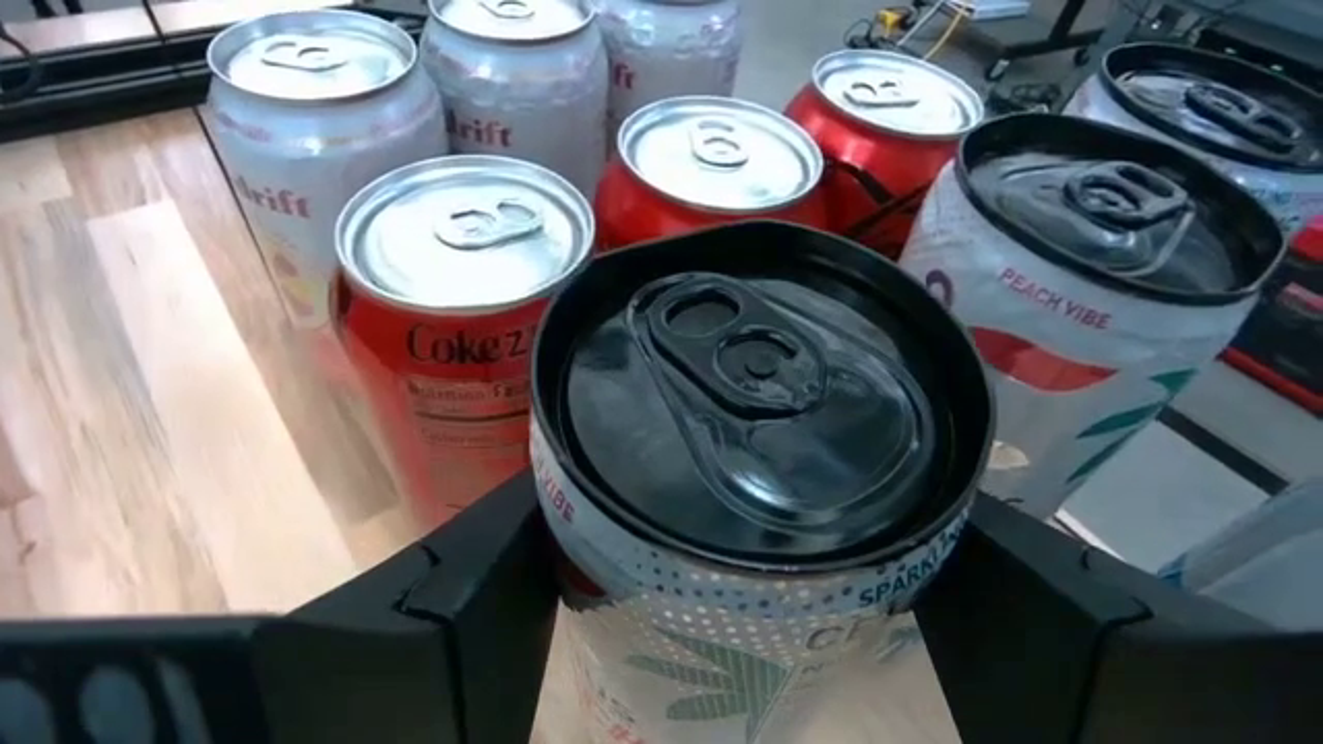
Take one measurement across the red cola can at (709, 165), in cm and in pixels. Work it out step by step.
Physical size ≈ 5.7 cm
Edge pixels: (603, 177), (819, 154)
Size in the image = √((819 − 603)² + (177 − 154)²) = 217 px
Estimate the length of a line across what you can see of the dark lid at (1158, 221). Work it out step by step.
Physical size ≈ 5.3 cm
Edge pixels: (961, 150), (1274, 264)
Size in the image = √((1274 − 961)² + (264 − 150)²) = 333 px
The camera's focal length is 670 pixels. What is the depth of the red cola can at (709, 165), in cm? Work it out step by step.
Depth = focal length × physical size ÷ size in the image = 670 × 5.7 ÷ 217 = 17.6 cm
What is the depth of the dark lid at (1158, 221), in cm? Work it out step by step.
Depth = focal length × physical size ÷ size in the image = 670 × 5.3 ÷ 333 = 10.7 cm
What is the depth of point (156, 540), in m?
0.264
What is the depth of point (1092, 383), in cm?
11.0
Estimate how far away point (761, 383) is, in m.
0.079
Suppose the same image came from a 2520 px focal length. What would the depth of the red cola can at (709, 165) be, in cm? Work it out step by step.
Depth = focal length × physical size ÷ size in the image = 2520 × 5.7 ÷ 217 = 66.2 cm
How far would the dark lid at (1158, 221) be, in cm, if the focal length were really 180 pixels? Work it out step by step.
Depth = focal length × physical size ÷ size in the image = 180 × 5.3 ÷ 333 = 2.9 cm
